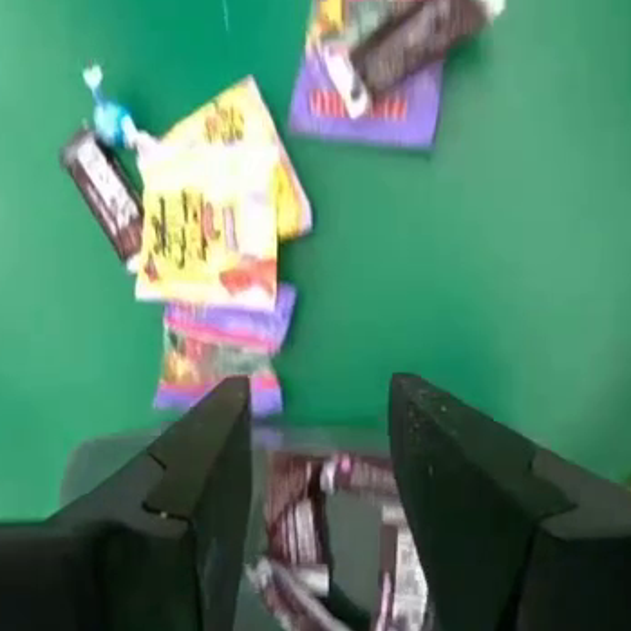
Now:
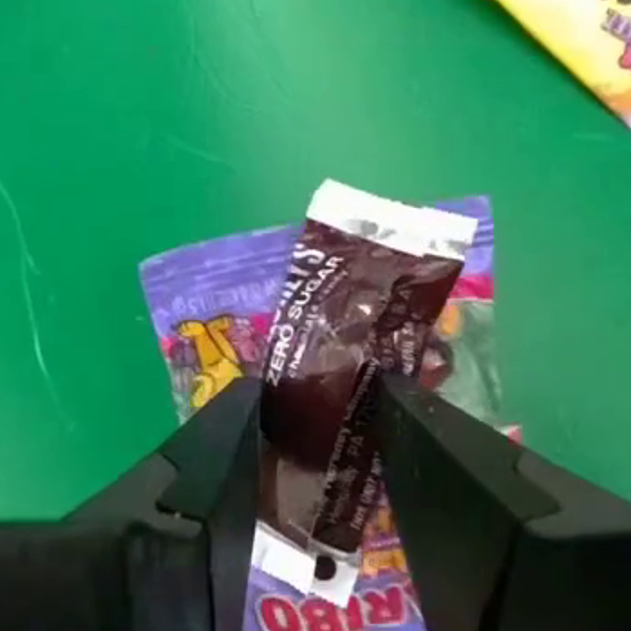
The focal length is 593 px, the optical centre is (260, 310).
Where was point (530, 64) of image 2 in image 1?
out of view
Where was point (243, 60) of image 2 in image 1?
out of view
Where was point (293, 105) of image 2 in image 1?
out of view
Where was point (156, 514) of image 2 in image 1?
on the gripper
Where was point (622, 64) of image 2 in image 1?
out of view
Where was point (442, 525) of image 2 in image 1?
on the gripper
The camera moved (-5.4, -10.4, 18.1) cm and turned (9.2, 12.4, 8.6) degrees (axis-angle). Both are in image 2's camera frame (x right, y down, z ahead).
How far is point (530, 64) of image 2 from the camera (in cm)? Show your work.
Match in image 1: out of view, so can't triangulate
Depth ≈ 13.4 cm
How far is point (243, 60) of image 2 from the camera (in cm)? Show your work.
Match in image 1: out of view, so can't triangulate
Depth ≈ 14.1 cm
